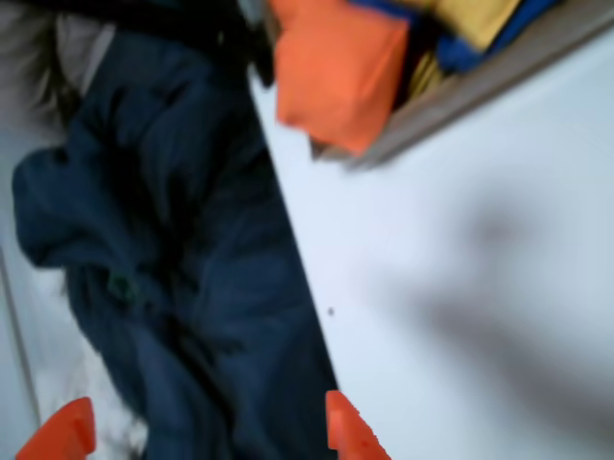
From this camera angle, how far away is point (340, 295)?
0.360 m

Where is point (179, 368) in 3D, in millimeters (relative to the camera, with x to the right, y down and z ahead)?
(-220, 236, 588)

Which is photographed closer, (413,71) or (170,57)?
(413,71)

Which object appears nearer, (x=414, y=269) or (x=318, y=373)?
(x=414, y=269)

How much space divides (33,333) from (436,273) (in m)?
1.291

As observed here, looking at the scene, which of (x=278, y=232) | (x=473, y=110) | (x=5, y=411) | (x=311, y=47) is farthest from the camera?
(x=5, y=411)

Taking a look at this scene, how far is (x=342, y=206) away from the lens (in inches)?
13.24

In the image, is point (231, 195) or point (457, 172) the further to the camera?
point (231, 195)

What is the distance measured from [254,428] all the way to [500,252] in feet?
1.371

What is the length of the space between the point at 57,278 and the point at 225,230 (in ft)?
2.814

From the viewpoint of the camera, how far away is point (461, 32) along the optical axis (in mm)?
145

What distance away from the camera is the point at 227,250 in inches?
19.23

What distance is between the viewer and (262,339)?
0.470m

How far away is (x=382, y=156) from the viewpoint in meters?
0.298

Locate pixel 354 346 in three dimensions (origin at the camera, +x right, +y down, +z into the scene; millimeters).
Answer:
(53, 121, 359)

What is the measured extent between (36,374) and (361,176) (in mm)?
1280

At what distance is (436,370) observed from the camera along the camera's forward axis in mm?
303

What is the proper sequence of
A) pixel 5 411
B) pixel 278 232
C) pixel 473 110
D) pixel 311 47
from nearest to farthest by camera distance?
pixel 311 47 → pixel 473 110 → pixel 278 232 → pixel 5 411

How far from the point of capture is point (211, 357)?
1.828ft

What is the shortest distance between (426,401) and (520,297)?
0.447ft

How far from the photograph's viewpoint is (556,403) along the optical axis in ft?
0.804

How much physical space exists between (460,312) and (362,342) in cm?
11.2

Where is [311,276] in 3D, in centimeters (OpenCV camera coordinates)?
(0.7, 4.8, 38.3)
